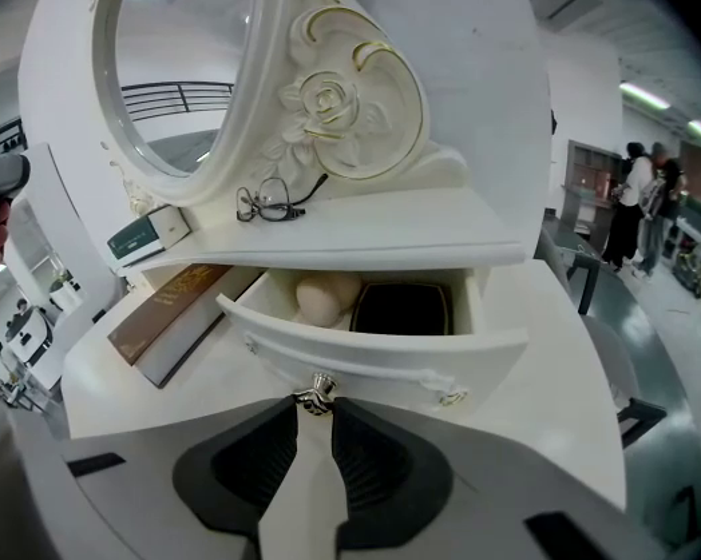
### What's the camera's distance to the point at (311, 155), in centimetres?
Its depth is about 20.3 cm.

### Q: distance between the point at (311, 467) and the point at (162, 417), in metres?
Estimated: 0.153 m.

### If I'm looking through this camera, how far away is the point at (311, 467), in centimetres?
9.4 cm or so.

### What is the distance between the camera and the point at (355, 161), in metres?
It's about 0.193 m away.

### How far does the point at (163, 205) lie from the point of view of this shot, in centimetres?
About 28.6 cm from the camera.

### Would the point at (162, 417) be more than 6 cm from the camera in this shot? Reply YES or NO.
YES

